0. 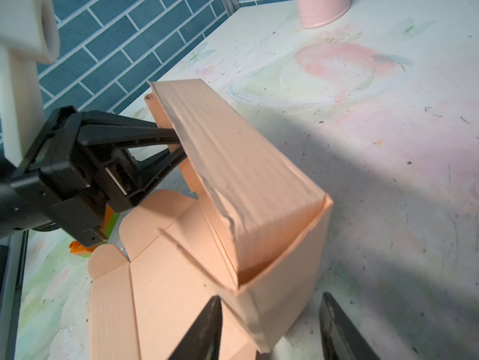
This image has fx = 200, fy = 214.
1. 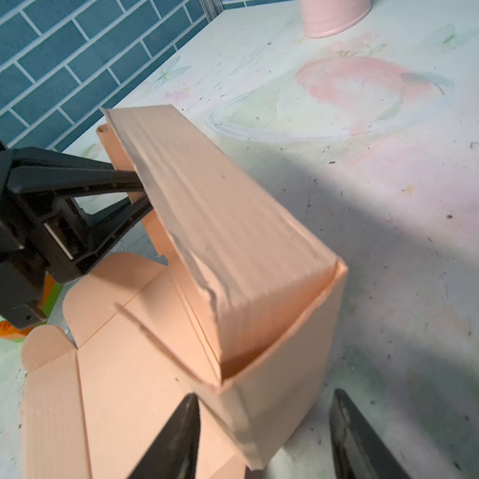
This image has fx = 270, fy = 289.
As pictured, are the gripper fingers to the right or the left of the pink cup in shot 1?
left
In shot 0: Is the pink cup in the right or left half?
right
